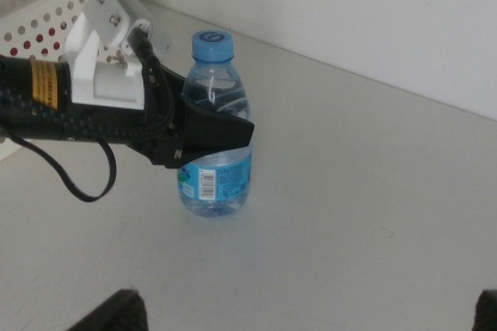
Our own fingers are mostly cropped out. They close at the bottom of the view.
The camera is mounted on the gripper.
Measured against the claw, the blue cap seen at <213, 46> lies left.
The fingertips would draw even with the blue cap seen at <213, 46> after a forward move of 30.5 cm.
